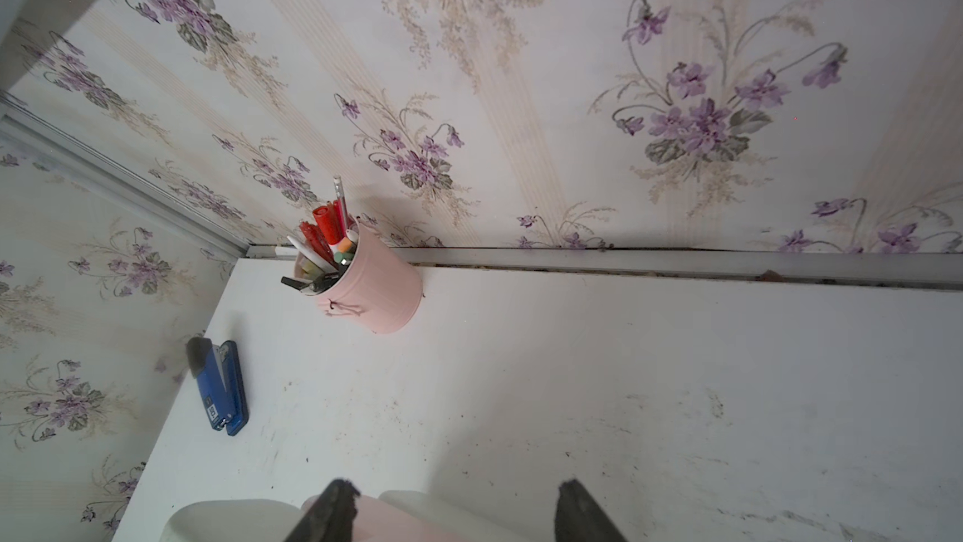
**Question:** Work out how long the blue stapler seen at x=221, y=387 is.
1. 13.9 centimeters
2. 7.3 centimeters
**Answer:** 1

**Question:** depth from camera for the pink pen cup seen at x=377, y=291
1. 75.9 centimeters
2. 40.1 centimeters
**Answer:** 2

